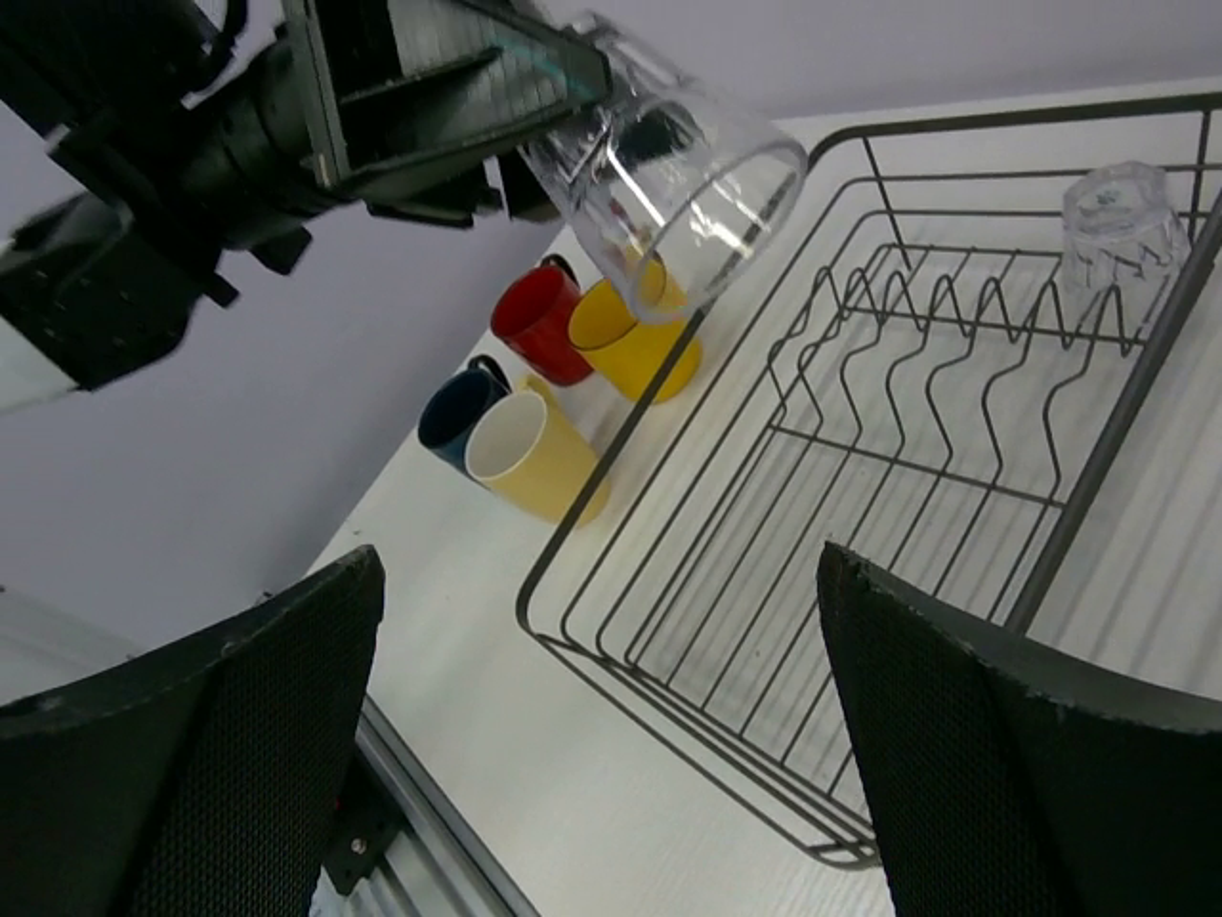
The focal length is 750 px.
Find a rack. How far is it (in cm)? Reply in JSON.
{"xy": [919, 405], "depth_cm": 48.7}
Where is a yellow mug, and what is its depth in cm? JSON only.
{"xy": [625, 348], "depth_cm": 59.0}
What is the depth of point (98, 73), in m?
0.243
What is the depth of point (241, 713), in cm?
9.0
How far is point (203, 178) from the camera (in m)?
0.271
